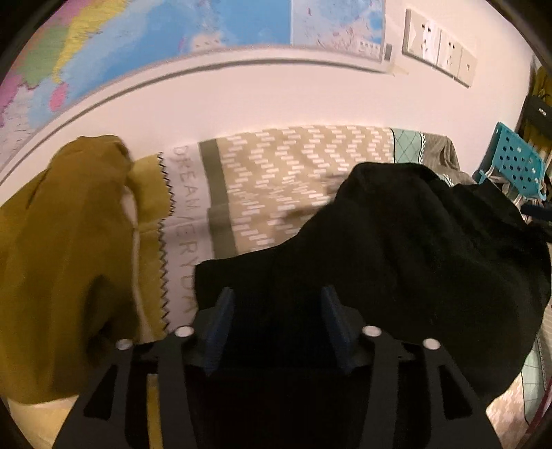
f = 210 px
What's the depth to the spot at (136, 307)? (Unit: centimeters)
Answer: Its depth is about 10.8 cm.
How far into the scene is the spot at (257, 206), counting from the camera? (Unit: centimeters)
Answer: Its depth is about 21.1 cm.
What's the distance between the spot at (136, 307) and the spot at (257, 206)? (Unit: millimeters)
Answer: Roughly 145 mm.
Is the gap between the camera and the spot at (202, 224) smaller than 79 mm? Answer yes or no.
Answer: No
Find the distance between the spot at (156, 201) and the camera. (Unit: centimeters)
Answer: Roughly 24.1 cm from the viewpoint.
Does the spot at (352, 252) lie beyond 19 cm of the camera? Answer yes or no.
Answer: No
